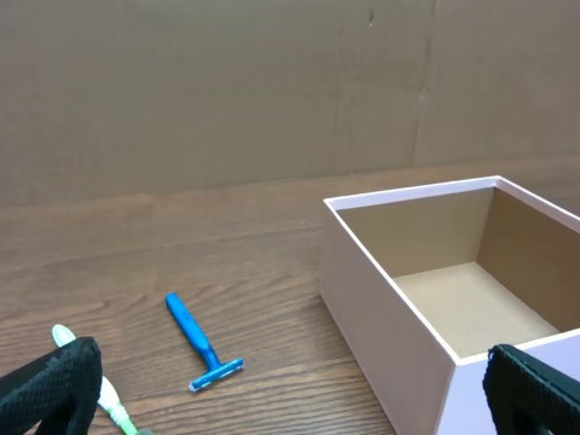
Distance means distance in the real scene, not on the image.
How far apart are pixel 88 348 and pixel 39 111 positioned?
0.538 m

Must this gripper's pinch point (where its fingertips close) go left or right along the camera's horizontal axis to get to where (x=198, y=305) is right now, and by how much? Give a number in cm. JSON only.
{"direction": "left", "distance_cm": 8.7}

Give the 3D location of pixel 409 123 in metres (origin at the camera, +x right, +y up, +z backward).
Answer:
(0.196, 0.154, -0.641)

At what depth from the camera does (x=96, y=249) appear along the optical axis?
1.520 feet

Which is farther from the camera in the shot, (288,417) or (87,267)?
(87,267)

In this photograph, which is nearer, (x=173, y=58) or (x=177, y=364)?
(x=177, y=364)

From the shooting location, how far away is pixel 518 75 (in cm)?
64.3

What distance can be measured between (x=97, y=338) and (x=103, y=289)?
7.2 centimetres

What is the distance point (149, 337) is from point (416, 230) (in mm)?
265

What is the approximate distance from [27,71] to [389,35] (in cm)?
48.7

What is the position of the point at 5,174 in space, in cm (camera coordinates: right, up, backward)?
(-39.3, 5.9, -54.3)

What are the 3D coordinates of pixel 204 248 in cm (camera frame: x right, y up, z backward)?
(-10.0, -3.6, -46.3)

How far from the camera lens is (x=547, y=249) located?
33.9 centimetres

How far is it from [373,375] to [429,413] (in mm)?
73

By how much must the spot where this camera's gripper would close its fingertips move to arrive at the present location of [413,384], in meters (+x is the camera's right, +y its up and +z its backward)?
(0.072, -0.064, -0.133)

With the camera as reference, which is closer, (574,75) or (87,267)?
(87,267)

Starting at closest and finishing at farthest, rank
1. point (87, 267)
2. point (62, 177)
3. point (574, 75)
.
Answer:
point (87, 267) < point (62, 177) < point (574, 75)

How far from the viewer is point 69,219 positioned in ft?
1.731

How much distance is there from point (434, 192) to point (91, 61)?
0.449 m

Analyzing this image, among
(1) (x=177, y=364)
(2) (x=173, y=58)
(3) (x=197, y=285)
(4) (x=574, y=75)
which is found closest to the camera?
(1) (x=177, y=364)

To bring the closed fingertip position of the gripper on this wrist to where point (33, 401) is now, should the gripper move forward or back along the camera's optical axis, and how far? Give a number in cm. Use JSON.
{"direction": "back", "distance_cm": 2.3}

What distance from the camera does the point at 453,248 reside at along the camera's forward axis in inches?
16.19

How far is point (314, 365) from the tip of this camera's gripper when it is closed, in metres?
0.231

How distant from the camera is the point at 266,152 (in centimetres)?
61.1

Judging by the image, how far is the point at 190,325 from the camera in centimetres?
32.8

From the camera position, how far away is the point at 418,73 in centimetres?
60.5

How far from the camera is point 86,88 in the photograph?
0.516 meters
